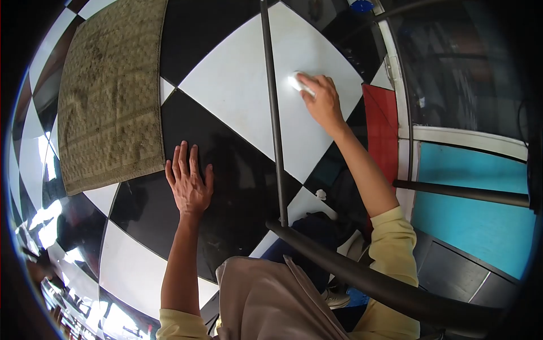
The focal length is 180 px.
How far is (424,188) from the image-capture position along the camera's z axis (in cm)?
50.7

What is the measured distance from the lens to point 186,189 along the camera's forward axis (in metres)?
0.337

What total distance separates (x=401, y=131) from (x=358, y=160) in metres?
0.430

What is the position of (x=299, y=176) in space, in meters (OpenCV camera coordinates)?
(0.065, 0.017, 0.455)

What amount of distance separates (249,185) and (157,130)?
0.557 metres

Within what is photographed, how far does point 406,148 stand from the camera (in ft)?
1.708

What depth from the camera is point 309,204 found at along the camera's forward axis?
468 mm

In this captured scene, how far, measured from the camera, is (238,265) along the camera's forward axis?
12.79 inches

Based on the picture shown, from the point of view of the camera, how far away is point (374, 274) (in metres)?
0.155

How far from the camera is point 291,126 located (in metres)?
0.426

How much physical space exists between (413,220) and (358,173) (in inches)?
19.97

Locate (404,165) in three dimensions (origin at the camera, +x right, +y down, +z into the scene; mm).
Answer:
(510, -16, 547)

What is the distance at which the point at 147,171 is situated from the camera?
1.076 feet

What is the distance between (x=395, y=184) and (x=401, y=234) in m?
0.469

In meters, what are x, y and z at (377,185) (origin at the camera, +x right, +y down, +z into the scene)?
(0.201, 0.031, 0.296)

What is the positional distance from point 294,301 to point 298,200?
27.7cm

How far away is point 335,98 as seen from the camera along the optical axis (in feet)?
1.071
